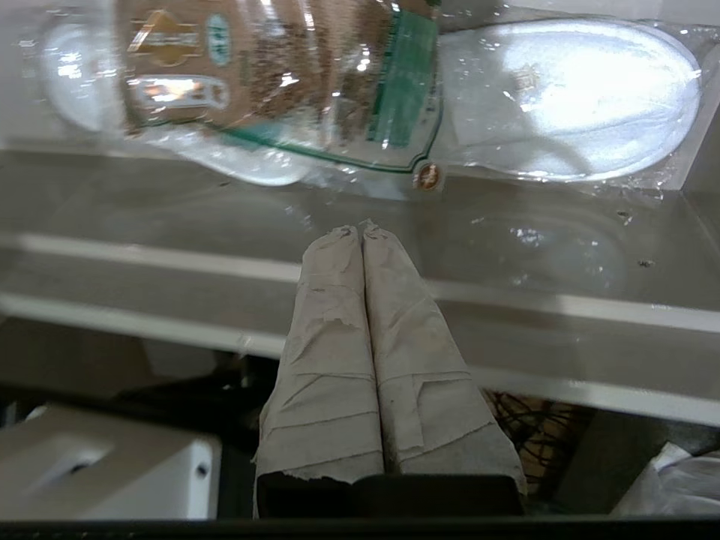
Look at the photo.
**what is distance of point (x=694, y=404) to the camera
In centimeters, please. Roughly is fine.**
It's 27 centimeters away.

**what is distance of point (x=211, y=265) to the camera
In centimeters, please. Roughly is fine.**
It's 36 centimeters away.

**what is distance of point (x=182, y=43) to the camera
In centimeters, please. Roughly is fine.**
It's 35 centimeters away.

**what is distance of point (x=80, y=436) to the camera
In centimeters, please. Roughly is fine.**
It's 43 centimeters away.

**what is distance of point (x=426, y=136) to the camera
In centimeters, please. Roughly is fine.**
It's 36 centimeters away.

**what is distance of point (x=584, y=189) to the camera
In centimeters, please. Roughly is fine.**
It's 40 centimeters away.

